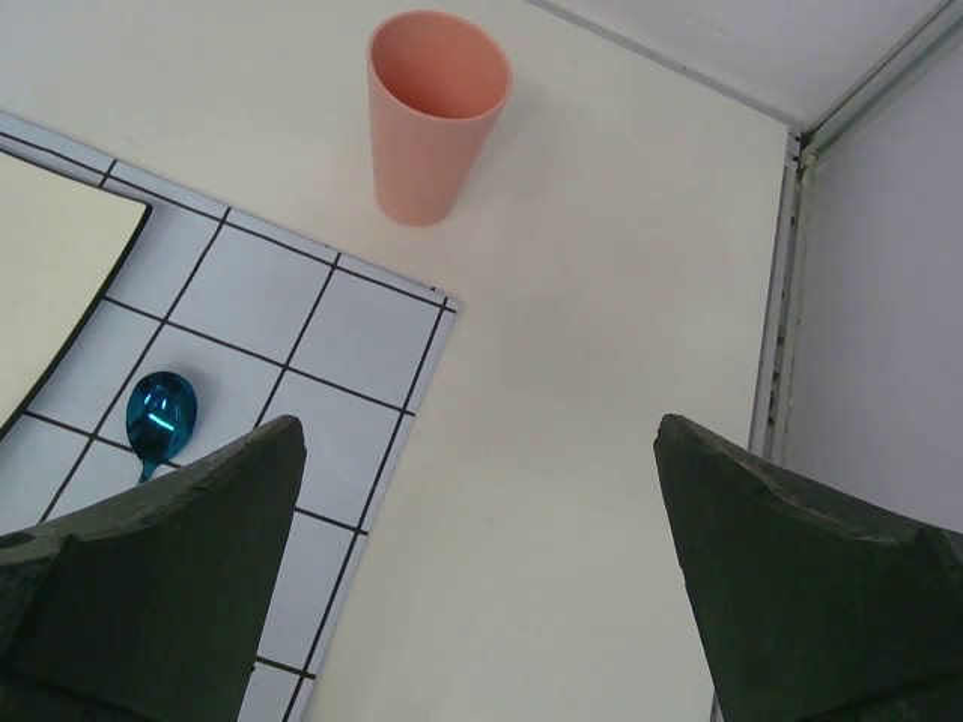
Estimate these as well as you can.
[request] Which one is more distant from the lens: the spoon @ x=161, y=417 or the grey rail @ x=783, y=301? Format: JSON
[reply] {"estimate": "grey rail"}
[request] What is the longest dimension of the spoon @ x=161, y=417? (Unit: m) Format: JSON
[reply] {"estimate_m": 0.05}
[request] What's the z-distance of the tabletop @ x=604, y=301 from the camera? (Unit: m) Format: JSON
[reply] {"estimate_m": 0.47}
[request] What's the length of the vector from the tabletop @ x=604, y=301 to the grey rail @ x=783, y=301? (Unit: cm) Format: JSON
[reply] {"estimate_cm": 20}
